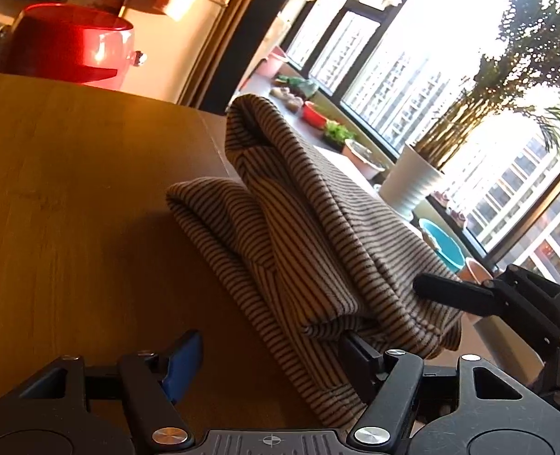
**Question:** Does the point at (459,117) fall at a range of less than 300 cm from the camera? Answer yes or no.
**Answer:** yes

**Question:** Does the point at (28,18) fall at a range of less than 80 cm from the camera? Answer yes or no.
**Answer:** yes

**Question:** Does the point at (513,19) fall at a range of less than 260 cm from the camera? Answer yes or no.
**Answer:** yes

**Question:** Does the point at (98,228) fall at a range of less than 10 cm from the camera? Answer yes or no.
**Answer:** no

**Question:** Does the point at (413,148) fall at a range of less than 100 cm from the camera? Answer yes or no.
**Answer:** no

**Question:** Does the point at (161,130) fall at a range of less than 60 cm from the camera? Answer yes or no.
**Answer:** yes

